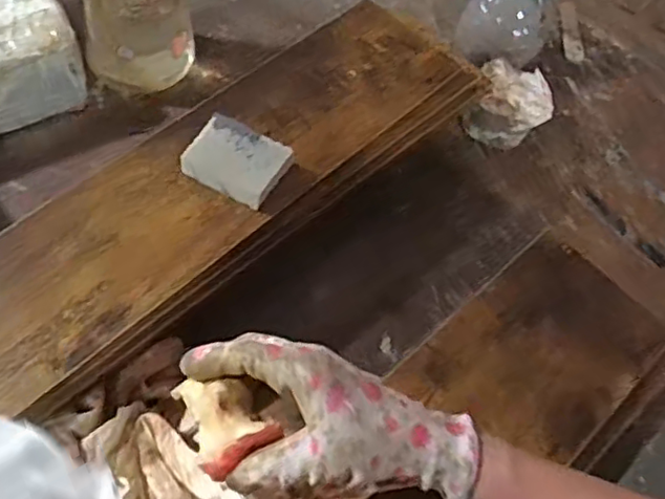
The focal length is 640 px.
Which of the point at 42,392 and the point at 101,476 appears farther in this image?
the point at 42,392

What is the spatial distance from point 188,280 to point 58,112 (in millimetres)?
282

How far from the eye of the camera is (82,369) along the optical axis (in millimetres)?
421

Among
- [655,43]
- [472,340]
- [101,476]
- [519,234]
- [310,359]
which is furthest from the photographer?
[655,43]

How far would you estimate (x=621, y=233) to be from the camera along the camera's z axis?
2.172 ft

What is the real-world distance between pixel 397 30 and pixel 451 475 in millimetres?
378

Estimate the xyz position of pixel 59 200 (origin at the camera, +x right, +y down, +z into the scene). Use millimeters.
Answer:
(-204, -35, 455)

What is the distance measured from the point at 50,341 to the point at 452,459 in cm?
25.7

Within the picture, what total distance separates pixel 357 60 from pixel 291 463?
1.129 ft

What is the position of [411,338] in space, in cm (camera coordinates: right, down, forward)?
(6.4, 7.3, 57.7)

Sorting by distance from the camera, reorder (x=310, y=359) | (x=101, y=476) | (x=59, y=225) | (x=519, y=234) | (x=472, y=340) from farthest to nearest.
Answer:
(x=519, y=234)
(x=472, y=340)
(x=59, y=225)
(x=310, y=359)
(x=101, y=476)

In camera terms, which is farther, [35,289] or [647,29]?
[647,29]

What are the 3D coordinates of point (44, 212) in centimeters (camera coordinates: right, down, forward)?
(-21.2, -2.6, 44.9)

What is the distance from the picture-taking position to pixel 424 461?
1.256ft

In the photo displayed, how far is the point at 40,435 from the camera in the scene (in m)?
0.305

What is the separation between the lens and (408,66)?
1.862 feet

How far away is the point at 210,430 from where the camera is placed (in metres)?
0.396

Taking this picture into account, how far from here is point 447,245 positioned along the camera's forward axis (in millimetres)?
624

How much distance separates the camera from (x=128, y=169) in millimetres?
484

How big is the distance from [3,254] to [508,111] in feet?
1.589

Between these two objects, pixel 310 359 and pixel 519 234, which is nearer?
pixel 310 359

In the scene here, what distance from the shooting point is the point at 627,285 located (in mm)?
653

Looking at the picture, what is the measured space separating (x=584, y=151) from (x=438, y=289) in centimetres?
23.7
